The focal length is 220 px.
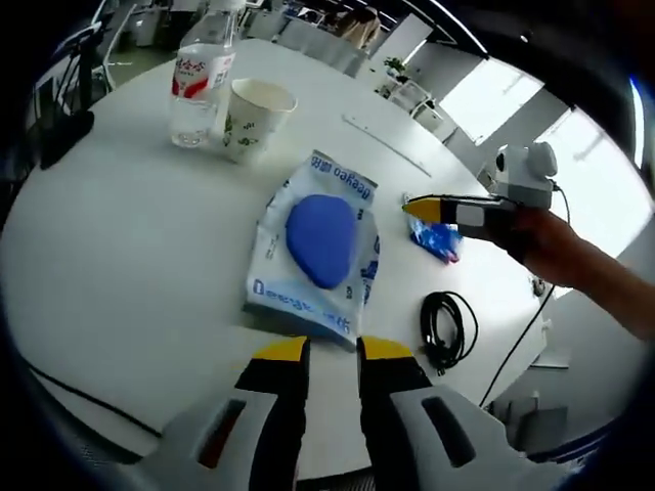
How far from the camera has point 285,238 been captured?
190mm

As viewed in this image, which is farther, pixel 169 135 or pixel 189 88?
pixel 169 135

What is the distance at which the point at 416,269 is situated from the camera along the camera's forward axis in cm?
28.4

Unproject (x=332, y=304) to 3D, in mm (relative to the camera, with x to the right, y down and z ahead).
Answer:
(-2, 52, 181)

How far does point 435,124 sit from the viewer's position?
2.80m

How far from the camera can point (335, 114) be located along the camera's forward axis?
0.41m

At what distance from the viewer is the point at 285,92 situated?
0.18 metres

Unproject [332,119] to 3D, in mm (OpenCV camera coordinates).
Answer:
(-4, -255, 391)

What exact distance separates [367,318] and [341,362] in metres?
0.05

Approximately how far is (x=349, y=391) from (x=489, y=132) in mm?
3732

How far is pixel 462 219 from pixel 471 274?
0.26 m

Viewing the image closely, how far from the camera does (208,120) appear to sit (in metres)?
0.17

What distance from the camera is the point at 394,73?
2.53 meters

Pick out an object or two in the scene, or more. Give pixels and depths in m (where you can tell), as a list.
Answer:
- coiled black cable [444,329]
- small blue packet [438,237]: 0.352 m
- water bottle [201,80]
- paper cup [251,119]: 0.160 m
- white table [123,246]

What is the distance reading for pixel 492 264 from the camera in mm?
521

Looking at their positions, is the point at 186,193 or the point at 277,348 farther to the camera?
the point at 186,193

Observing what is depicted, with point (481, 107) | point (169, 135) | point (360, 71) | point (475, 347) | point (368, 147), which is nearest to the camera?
point (169, 135)

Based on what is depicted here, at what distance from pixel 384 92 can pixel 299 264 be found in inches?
137.88
